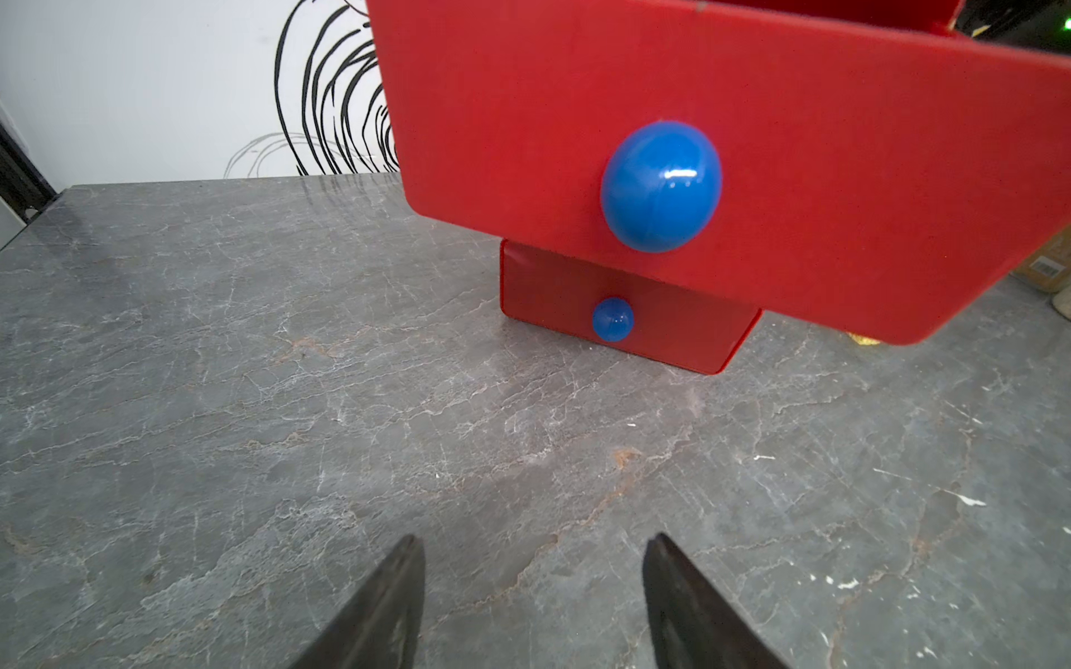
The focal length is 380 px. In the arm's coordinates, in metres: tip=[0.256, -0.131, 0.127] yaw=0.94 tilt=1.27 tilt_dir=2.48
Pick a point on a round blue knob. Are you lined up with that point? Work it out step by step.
Round blue knob: pixel (664, 170)
Going straight down, the gripper lands at: (501, 643)
Offset right in the image ≈ 0.024 m
Offset up in the image ≈ 0.059 m
Image right, in the arm's axes = (cos(yaw), sin(yaw)) = (cos(0.94), sin(0.94)) = (0.590, 0.808)
Image up, in the arm's axes = (-sin(yaw), cos(yaw)) = (-0.808, 0.590)
Move = offset right × image right + offset up × image up = 0.024 × (0.590, 0.808) + 0.059 × (-0.808, 0.590) = (-0.034, 0.054) m
Goal = tip + move = (0.256, -0.131) + (-0.034, 0.054) = (0.222, -0.077) m
Distance to move = √((-0.034)² + 0.054²) = 0.064 m
Lined up (within 0.02 m)? 0.064 ≥ 0.02, so no
